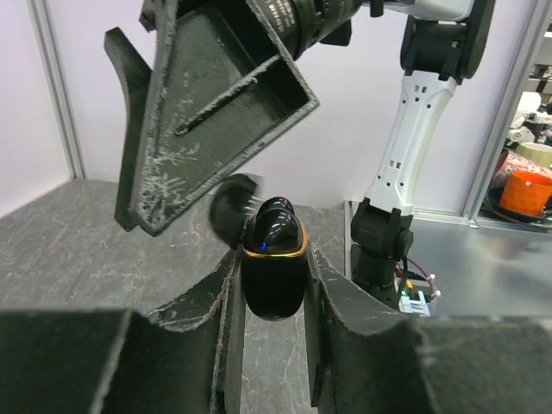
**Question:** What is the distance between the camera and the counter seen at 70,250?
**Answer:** 0.608 m

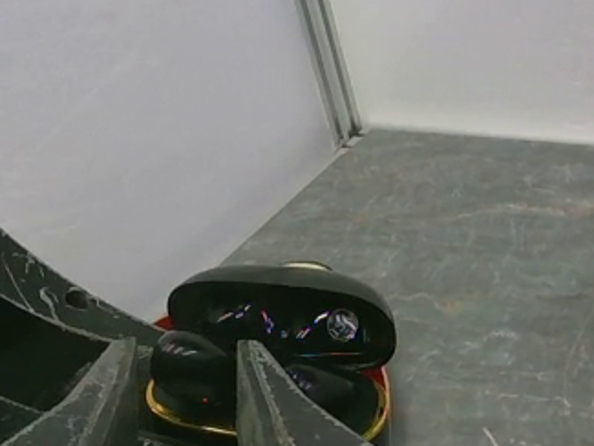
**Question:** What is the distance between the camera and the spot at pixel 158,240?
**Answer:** 0.803 m

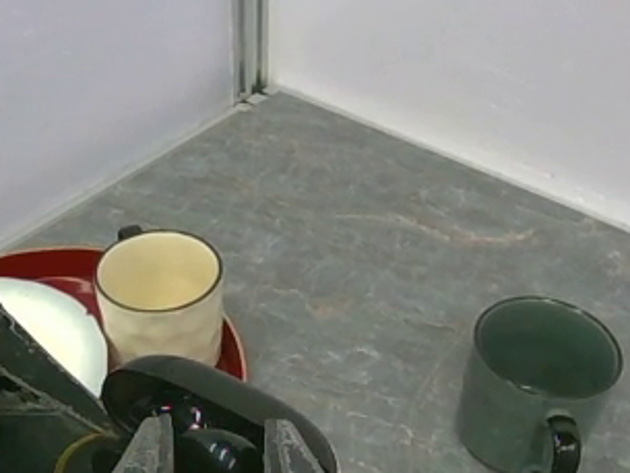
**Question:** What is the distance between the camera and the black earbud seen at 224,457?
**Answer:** 0.142 m

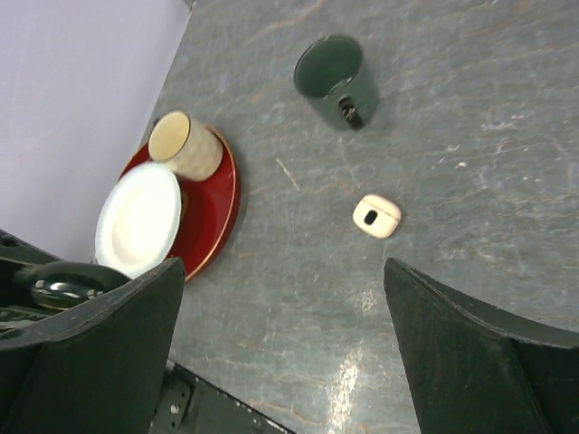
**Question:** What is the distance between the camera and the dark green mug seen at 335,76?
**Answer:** 0.479 m

